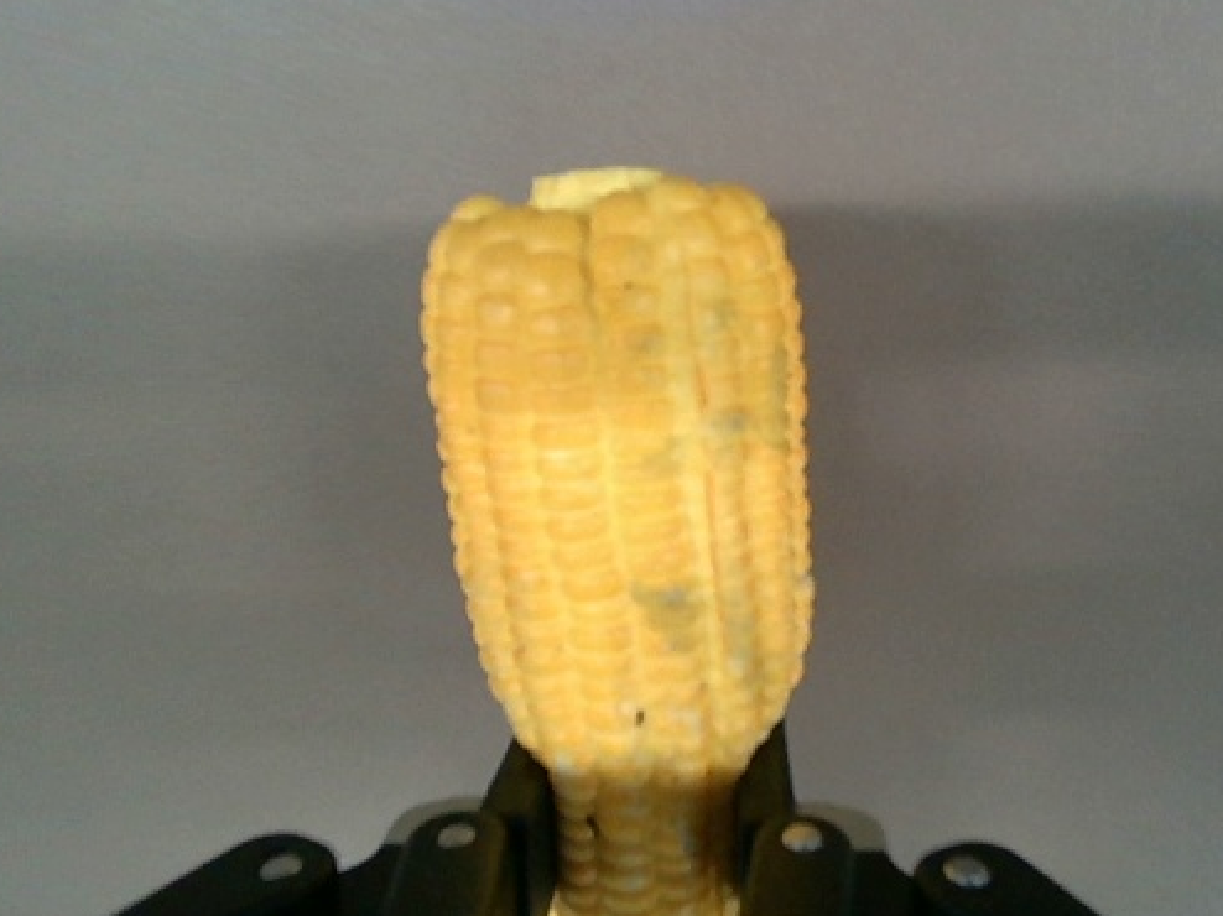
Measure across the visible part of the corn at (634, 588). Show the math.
True size ~ 4.6 cm
Edges: (467, 601), (807, 575)
Size in pixels = sqrt((807 - 467)**2 + (601 - 575)**2) = 341 px
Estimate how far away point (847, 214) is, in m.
0.18
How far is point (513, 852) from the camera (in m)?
0.12
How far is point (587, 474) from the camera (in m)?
0.11
